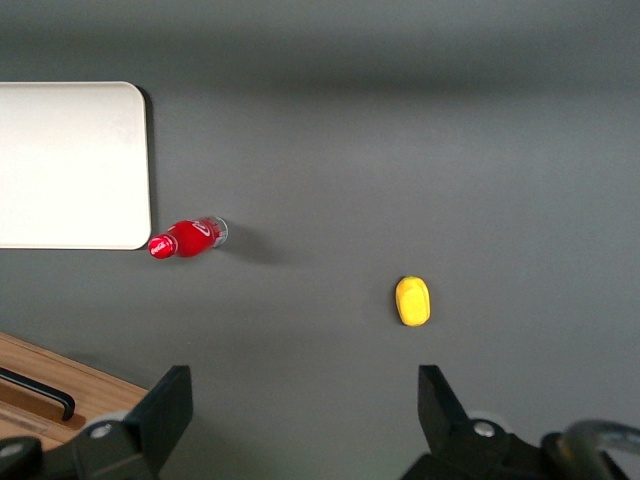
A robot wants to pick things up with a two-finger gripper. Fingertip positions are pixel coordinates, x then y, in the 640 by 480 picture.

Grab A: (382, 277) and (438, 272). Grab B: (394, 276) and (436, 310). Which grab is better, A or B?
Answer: B

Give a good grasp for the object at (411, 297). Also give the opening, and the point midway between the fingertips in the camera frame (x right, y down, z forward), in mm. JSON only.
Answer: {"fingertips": [[389, 299], [432, 296]], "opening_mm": 69, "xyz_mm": [139, 93, 623]}

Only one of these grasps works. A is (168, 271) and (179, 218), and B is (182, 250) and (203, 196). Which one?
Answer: A

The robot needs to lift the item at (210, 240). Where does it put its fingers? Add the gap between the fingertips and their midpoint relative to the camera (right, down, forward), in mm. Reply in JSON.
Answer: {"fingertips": [[170, 223], [184, 261]], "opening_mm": 51, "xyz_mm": [-184, 3, 481]}

